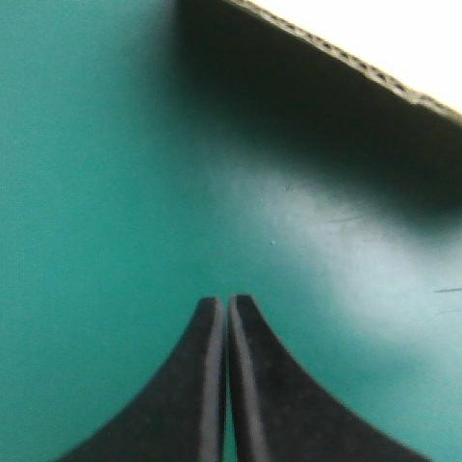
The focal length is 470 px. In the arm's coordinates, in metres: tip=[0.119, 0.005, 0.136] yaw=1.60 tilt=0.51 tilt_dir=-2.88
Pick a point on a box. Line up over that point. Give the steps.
Box: at (455, 58)
Where the gripper would land: (246, 311)
Offset right in the picture ≈ 0.081 m
Offset up in the picture ≈ 0.090 m
Picture right, in the arm's axes = (cos(yaw), sin(yaw)) = (cos(1.60), sin(1.60)) = (-0.029, 1.000)
Picture up, in the arm's axes = (-sin(yaw), cos(yaw)) = (-1.000, -0.029)
Move = offset right × picture right + offset up × picture up = 0.081 × (-0.029, 1.000) + 0.090 × (-1.000, -0.029) = (-0.092, 0.078) m
Target = tip + move = (0.119, 0.005) + (-0.092, 0.078) = (0.027, 0.083) m
Length of the move = √((-0.092)² + 0.078²) = 0.121 m
Lined up before the move (within 0.02 m)? 0.121 ≥ 0.02, so no
